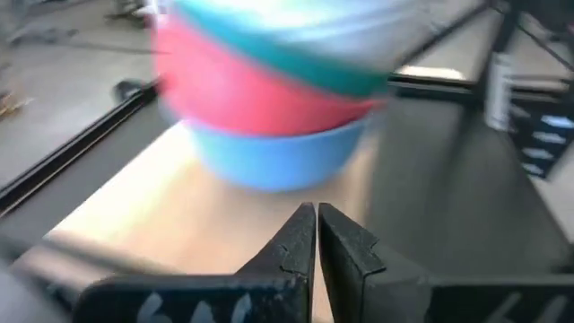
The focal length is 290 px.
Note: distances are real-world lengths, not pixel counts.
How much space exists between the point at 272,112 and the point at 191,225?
0.101m

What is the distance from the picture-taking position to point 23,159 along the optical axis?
1874 mm

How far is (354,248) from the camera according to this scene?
0.069 metres

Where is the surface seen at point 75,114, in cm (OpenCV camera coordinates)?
(-172.9, -40.7, 232.5)

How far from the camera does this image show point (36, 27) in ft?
12.476

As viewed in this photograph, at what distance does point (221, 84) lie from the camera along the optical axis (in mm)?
133

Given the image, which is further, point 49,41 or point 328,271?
point 49,41

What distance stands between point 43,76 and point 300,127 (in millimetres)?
3806

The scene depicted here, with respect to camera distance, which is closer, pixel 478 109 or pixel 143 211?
pixel 143 211

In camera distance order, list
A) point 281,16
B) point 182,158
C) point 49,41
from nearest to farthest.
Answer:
point 281,16
point 182,158
point 49,41

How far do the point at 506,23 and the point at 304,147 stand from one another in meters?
0.585

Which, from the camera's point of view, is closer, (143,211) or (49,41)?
(143,211)

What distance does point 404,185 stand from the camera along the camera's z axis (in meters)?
0.418

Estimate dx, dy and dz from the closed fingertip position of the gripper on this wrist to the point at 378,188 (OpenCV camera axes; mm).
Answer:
(117, 15, 302)

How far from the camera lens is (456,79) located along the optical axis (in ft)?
2.172

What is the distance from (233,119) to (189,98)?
0.026 meters

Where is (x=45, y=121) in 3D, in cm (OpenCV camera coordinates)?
(-190.2, -33.6, 223.7)

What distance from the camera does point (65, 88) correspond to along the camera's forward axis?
270.2 centimetres

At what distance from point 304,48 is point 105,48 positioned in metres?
4.326

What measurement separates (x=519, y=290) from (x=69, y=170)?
1.925 feet

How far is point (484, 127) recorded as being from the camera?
1.739ft

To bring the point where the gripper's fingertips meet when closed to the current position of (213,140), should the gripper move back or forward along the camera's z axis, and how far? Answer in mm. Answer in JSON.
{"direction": "forward", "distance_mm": 51}

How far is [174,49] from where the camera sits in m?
0.135

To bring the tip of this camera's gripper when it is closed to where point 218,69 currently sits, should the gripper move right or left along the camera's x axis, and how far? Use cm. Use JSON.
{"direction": "left", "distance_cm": 4.2}

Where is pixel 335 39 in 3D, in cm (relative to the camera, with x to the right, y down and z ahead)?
(2.0, -5.4, 12.4)

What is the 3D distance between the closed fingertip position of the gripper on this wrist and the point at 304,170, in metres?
0.068

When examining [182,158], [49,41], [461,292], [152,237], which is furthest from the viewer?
[49,41]
